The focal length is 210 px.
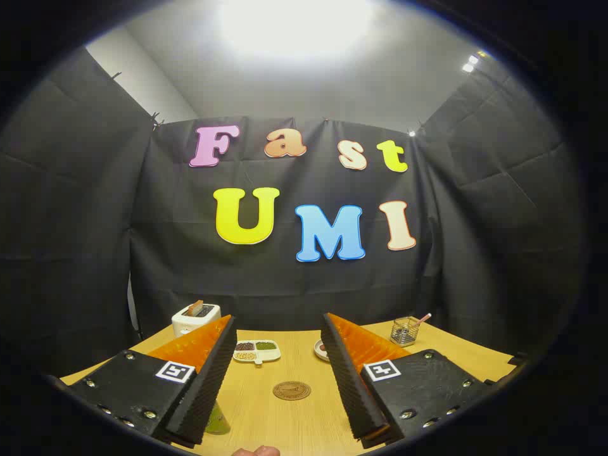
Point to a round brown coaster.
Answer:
[291, 389]

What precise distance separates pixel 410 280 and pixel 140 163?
153.3 cm

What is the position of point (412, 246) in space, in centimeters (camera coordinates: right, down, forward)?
(55.5, 9.8, 95.2)

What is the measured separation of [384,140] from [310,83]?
41.99 inches

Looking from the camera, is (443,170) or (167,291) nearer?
(167,291)

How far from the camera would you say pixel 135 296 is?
0.69m

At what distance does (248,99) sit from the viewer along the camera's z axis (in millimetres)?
1580

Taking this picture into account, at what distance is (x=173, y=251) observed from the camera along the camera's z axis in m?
0.76

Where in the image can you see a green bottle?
(216, 418)

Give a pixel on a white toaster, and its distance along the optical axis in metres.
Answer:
(195, 318), 0.450 metres

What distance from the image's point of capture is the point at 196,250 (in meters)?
0.78

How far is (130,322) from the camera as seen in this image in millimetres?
631

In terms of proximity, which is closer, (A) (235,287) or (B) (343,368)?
(B) (343,368)

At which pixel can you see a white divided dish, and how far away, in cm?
[256,351], 51.1 cm

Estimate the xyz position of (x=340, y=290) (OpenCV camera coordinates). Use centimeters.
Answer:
(16.2, 30.6, 85.2)

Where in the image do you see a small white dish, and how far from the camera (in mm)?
(318, 350), 526 mm

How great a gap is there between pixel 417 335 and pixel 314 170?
0.89 meters

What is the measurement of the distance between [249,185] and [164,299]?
2.296 feet

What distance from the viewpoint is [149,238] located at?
29.18 inches

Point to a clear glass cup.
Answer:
[405, 330]

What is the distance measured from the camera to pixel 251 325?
762 mm

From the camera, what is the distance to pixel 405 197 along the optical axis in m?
0.99

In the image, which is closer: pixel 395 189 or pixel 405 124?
pixel 395 189
